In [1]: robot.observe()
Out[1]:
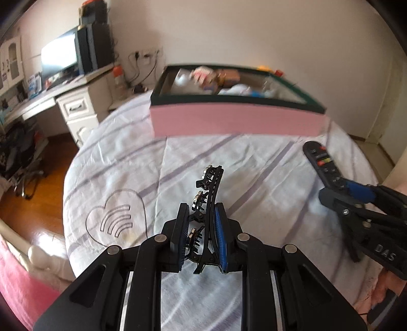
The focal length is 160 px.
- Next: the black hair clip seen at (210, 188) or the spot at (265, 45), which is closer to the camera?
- That's the black hair clip seen at (210, 188).
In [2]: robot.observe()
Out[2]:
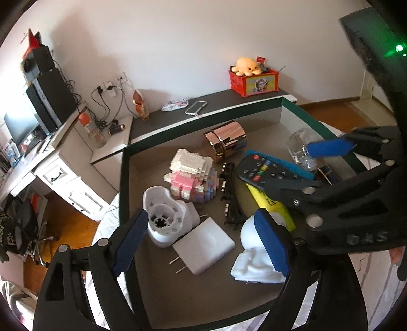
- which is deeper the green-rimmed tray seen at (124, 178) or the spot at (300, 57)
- That would be the spot at (300, 57).
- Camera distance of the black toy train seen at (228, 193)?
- Maybe 7.0 in.
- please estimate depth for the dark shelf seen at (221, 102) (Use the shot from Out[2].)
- Around 38.3 in.
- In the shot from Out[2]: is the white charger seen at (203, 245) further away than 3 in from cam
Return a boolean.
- true
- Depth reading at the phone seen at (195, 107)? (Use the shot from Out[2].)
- The phone seen at (195, 107) sits about 38.3 in away.
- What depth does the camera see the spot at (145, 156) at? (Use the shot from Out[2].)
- Roughly 8.7 in.
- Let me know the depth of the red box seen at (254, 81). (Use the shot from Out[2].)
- Approximately 35.3 in.
